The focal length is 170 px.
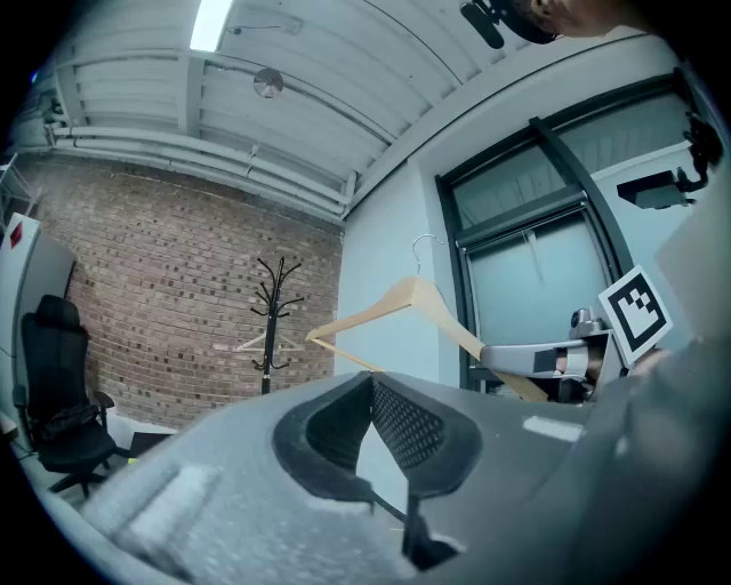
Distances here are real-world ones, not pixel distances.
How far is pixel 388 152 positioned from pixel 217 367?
89.85 inches

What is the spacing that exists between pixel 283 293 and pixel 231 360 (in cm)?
70.1

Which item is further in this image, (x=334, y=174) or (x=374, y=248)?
(x=334, y=174)

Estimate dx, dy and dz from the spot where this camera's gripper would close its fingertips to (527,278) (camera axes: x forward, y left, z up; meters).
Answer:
(0.685, -0.933, 0.125)

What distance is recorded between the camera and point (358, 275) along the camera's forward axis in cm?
155.4

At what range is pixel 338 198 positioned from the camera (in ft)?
4.822

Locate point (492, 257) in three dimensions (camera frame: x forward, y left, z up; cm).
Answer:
(97.6, -83.0, 21.6)

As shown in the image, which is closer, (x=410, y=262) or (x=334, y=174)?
(x=410, y=262)

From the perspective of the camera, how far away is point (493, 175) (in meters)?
1.052

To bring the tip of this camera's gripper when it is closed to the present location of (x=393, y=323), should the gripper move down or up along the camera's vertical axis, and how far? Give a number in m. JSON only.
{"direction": "down", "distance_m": 0.163}

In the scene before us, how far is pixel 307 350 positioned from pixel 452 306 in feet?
4.050

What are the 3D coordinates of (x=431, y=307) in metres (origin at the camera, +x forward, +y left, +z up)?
(0.214, -0.083, -0.023)

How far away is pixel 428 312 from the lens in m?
0.212

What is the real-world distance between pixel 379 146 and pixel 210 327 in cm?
208.9

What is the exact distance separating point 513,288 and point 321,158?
76.51 inches

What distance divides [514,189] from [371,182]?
123.5 centimetres

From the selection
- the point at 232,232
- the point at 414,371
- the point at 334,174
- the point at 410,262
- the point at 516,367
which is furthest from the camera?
the point at 334,174

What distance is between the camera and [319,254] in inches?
67.93

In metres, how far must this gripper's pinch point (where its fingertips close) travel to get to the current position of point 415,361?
0.900

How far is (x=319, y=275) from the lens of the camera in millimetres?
1680

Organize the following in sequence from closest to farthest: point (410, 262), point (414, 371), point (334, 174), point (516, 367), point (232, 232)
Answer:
point (516, 367)
point (414, 371)
point (410, 262)
point (232, 232)
point (334, 174)

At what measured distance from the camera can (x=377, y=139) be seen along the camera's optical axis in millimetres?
1253

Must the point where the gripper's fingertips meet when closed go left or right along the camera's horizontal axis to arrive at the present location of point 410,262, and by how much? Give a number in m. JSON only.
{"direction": "right", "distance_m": 0.282}

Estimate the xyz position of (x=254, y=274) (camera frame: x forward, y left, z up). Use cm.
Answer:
(130.6, 94.9, 13.3)

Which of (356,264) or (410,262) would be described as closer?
(410,262)

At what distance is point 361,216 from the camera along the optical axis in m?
1.751

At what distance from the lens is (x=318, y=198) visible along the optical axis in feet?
4.873
